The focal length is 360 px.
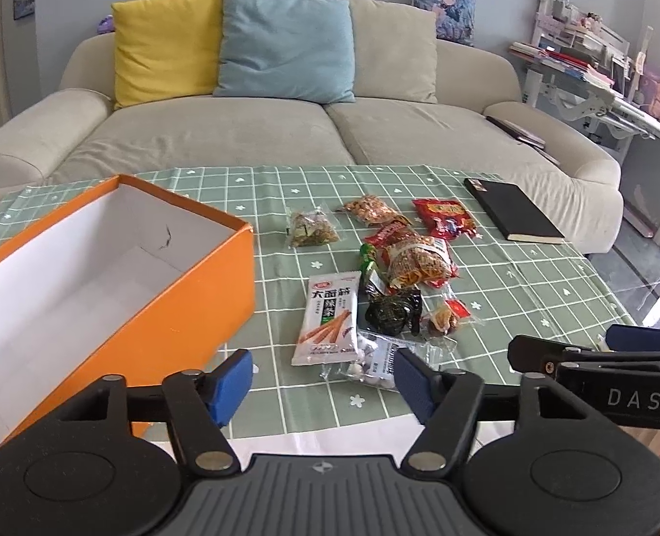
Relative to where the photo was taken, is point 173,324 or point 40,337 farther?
point 40,337

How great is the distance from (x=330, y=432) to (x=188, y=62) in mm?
1126

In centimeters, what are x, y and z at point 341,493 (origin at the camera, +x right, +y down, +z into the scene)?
(0.2, 3.8, 5.2)

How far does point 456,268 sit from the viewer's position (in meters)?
0.477

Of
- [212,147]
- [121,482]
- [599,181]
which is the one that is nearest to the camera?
[121,482]

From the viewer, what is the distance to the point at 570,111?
128.8 cm

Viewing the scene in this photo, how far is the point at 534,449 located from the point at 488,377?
12.78 inches

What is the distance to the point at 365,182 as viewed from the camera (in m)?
0.647

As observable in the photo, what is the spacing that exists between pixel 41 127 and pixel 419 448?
107.0 cm

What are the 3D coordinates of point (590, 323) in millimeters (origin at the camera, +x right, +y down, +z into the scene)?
(379, 80, 422)

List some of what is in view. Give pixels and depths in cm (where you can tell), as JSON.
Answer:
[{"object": "empty open orange box", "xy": [93, 281], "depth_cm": 37.9}, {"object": "white breadstick pack", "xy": [333, 317], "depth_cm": 36.3}, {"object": "beige sofa", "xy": [272, 131], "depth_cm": 79.1}, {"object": "desk", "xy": [611, 92]}]

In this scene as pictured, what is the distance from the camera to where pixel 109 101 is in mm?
990

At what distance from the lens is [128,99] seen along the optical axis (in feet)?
3.113

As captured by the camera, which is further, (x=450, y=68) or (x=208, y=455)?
(x=450, y=68)

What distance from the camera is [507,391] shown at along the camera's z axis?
0.089 m

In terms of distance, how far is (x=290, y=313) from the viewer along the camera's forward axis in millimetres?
389

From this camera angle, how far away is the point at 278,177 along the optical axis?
630 millimetres

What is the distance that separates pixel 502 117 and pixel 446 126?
479mm
